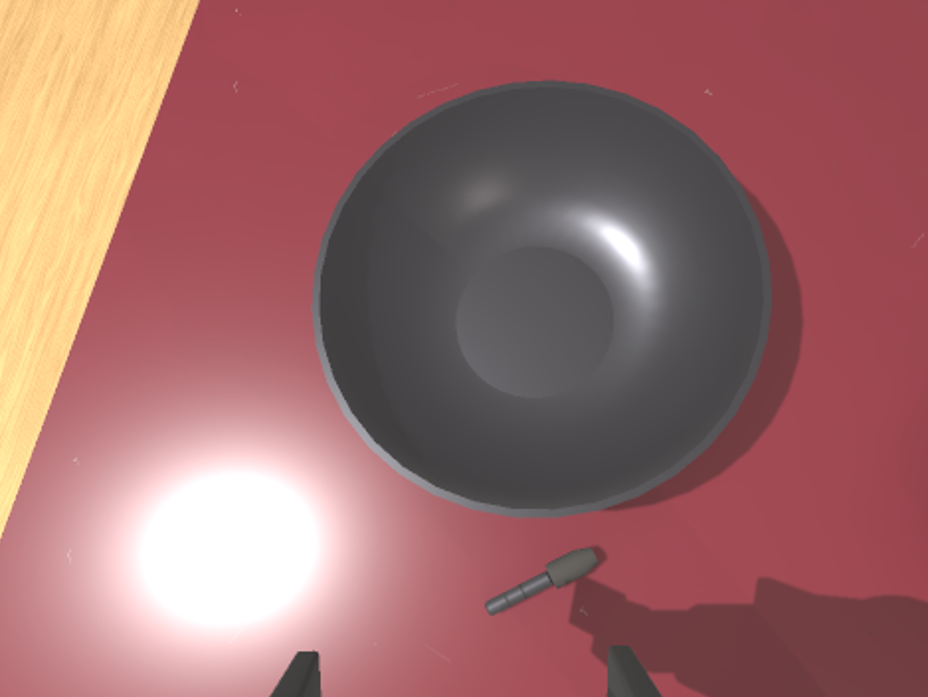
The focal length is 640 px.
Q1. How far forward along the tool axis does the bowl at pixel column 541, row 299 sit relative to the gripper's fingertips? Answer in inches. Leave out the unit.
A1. 6.0

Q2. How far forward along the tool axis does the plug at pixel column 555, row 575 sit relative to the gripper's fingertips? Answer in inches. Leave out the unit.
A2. 4.2

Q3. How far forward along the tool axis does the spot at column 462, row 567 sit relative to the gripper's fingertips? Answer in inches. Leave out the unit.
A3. 4.8

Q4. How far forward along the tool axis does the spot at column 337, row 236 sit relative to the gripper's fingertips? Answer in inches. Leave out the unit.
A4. 5.1

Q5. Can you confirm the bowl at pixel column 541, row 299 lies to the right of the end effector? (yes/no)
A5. yes

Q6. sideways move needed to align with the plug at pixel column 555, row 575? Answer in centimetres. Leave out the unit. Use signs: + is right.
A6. 3.8

